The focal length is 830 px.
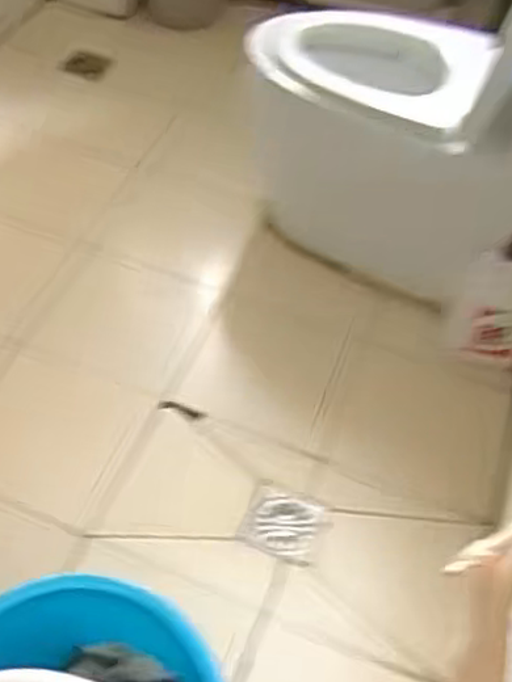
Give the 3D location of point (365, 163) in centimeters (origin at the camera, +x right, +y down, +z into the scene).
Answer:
(21.5, -35.1, 164.3)

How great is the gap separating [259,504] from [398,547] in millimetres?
233

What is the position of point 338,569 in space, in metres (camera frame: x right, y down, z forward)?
(0.128, 0.359, 1.310)

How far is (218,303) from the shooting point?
65.48 inches

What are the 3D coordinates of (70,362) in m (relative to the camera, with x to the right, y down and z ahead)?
(-0.338, 0.039, 1.495)

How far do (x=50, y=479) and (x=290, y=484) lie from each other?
1.316ft

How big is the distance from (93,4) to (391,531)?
1635 millimetres

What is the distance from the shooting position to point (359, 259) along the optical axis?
1.867 metres

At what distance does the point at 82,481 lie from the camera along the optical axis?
1.366m

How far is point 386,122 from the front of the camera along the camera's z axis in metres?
1.501

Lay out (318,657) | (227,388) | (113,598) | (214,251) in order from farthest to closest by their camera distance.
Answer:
(214,251), (227,388), (318,657), (113,598)

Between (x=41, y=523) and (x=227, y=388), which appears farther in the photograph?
(x=227, y=388)

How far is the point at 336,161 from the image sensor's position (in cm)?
165.7

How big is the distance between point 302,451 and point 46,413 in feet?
1.477

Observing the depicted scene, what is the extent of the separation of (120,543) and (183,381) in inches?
12.81

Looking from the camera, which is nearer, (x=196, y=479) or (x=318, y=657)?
(x=318, y=657)

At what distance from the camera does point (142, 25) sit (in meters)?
2.197

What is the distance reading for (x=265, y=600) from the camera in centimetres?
126.3

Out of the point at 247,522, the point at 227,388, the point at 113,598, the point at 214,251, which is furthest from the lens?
the point at 214,251

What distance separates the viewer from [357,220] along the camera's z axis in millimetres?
1781

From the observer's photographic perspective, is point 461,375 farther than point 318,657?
Yes

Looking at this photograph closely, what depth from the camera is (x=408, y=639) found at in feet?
4.042

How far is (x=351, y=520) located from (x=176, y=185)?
857 millimetres
